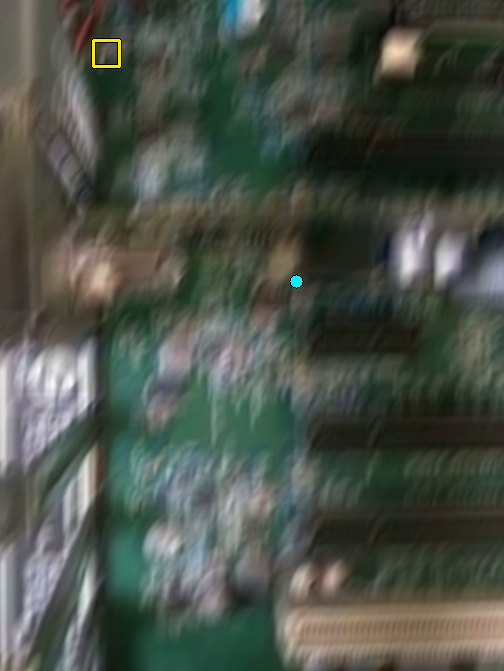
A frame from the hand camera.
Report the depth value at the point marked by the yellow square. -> around 21.1 centimeters
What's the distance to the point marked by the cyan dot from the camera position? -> around 21.1 centimeters
